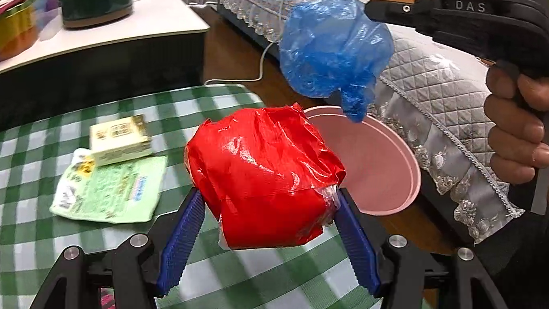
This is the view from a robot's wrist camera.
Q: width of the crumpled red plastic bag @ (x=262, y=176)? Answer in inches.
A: 2.4 inches
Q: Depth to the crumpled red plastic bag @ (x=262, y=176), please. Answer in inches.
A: 4.0 inches
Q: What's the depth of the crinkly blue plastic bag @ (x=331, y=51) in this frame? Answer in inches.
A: 6.9 inches
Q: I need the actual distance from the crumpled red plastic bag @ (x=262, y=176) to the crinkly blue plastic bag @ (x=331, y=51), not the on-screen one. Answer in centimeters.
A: 11.6 centimeters
